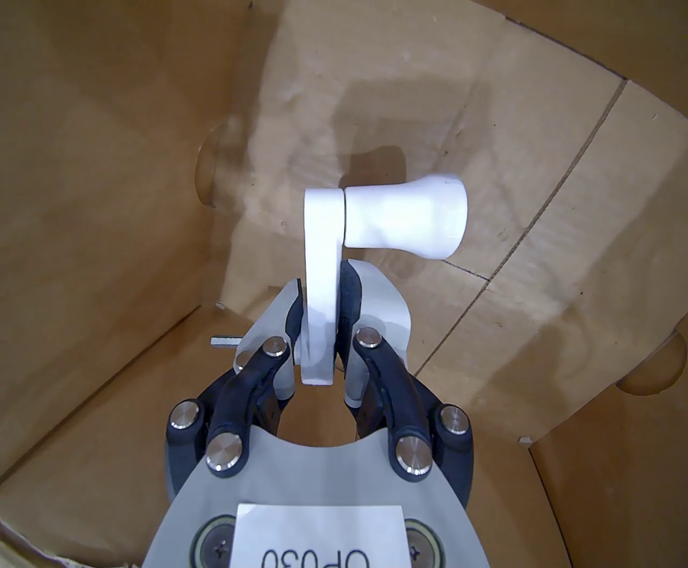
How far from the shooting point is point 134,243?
0.116 m

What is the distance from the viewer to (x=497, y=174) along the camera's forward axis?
4.70 inches

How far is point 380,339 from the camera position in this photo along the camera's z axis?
0.277 ft

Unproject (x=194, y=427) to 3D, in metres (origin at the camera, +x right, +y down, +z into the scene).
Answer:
(-0.035, 0.039, 0.068)

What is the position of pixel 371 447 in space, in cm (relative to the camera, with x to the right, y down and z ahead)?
(1.1, 4.0, 6.1)

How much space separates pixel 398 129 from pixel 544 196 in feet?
0.261

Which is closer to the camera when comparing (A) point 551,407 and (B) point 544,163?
(B) point 544,163

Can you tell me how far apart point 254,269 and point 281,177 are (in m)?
0.064

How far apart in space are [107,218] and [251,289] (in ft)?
0.311

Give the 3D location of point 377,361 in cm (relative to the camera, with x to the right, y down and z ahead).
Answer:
(1.5, 2.5, 7.9)

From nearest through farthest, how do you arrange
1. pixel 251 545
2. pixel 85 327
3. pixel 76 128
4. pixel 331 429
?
pixel 251 545, pixel 76 128, pixel 85 327, pixel 331 429

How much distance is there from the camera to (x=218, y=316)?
19.0 cm

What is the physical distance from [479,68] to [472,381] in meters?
0.179

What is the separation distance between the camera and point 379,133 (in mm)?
125

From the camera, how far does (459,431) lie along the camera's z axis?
0.066 m

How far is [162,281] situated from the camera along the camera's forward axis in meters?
0.144

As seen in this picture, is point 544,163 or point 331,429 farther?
point 331,429

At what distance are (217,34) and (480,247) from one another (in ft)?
0.536

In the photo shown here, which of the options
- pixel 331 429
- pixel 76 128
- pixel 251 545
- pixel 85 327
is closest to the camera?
pixel 251 545

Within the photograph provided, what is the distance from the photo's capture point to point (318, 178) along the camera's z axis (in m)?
0.142

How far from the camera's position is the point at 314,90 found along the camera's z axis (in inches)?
4.87

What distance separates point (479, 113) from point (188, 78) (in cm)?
13.1

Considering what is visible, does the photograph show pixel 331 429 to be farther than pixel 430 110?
Yes
